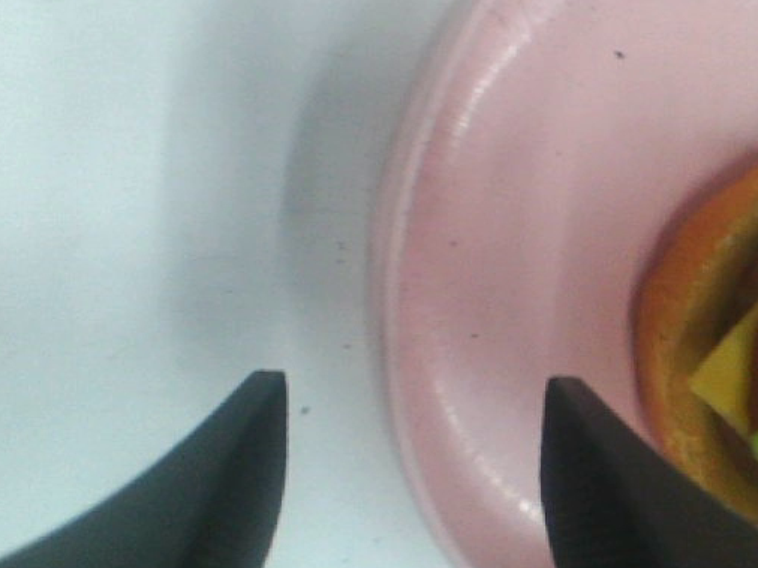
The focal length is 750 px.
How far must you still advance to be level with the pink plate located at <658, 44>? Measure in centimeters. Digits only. 11.1
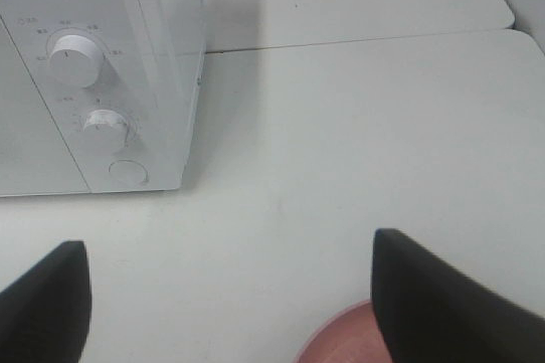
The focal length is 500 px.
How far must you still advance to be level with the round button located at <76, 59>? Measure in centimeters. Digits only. 26.2
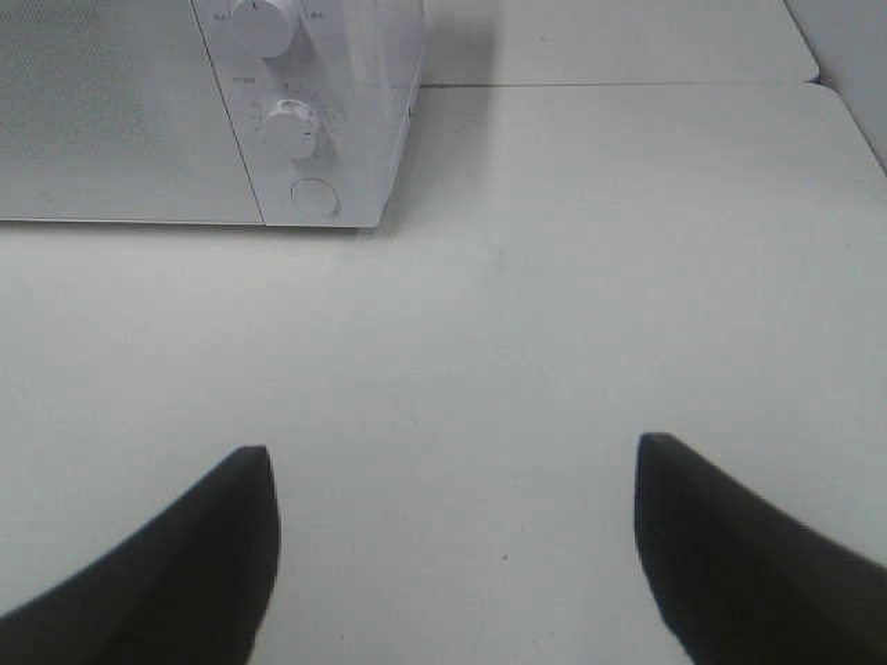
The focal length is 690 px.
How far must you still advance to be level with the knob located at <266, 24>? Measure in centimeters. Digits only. 34.3
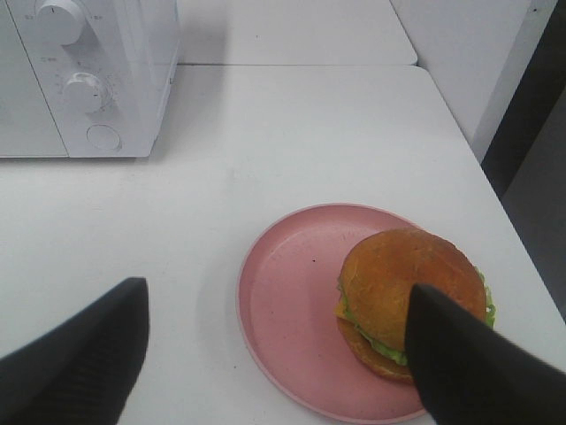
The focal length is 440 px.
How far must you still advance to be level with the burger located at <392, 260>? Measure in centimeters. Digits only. 17.3
